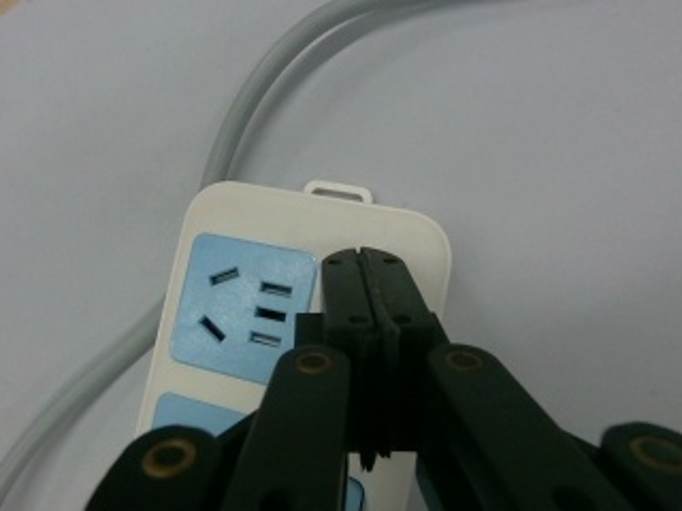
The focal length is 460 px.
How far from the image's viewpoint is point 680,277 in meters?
0.130

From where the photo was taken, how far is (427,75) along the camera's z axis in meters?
0.148

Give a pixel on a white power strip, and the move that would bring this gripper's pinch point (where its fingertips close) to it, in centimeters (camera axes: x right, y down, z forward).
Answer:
(233, 228), offset (-3.3, -1.5, 0.7)

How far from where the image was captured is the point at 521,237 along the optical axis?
0.450 feet

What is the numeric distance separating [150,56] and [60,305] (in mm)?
95

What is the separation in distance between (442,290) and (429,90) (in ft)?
0.232

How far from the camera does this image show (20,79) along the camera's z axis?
6.84 inches

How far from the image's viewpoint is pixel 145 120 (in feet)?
0.532

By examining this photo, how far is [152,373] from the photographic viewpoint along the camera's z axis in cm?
11.9

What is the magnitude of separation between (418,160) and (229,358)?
0.082 metres

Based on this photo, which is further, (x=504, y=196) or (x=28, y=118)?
(x=28, y=118)

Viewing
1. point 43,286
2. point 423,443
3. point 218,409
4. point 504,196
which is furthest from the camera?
point 43,286

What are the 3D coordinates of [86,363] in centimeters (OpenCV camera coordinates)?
(-8.7, 3.7, 15.4)

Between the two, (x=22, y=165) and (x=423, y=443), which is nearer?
(x=423, y=443)

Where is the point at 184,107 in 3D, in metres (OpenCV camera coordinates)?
(-0.055, -0.052, 0.160)

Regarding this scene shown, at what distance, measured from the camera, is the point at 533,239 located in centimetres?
13.7

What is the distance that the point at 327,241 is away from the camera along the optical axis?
0.116m

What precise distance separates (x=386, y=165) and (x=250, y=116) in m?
0.047
